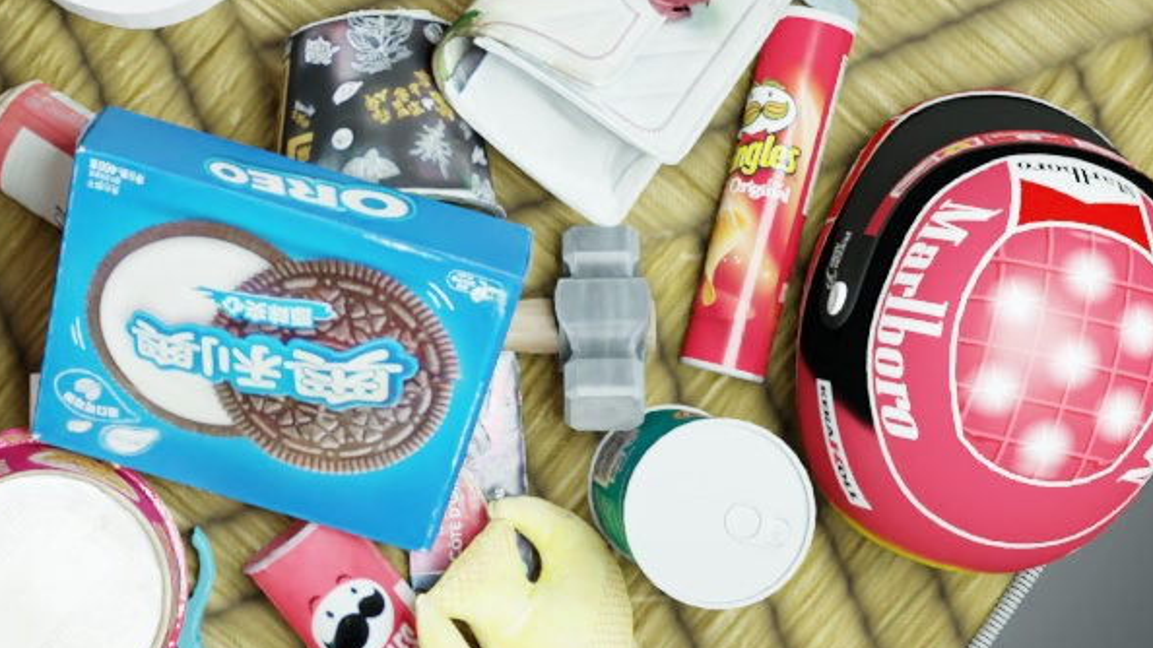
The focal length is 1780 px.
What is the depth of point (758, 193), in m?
1.018
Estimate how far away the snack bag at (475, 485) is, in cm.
106.1
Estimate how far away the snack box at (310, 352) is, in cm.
95.5
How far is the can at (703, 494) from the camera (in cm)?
99.8
